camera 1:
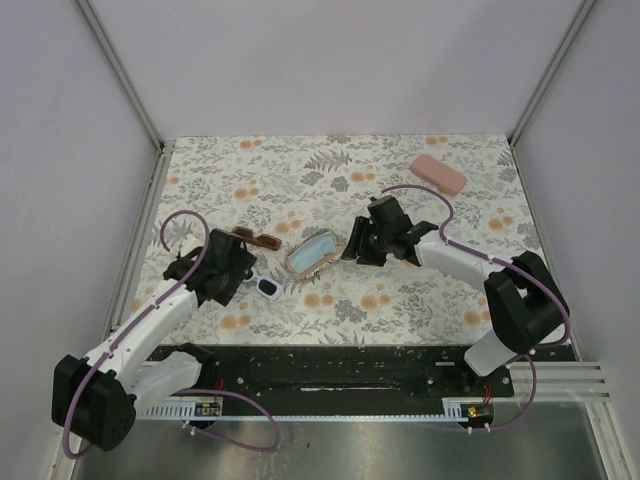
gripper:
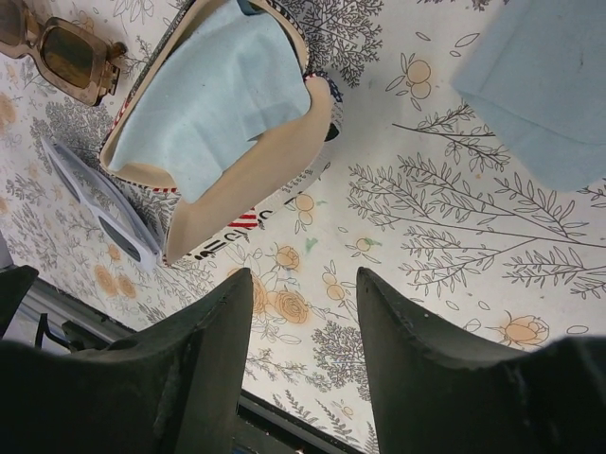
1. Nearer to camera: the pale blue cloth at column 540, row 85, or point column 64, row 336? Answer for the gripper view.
pale blue cloth at column 540, row 85
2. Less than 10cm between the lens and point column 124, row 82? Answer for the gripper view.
Nope
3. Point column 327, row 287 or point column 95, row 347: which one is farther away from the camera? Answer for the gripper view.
point column 95, row 347
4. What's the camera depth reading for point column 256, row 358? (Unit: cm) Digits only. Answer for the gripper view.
31.0
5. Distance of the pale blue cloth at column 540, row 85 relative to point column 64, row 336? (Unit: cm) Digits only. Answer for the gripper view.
61.2
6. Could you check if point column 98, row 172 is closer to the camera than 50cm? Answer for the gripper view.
Yep
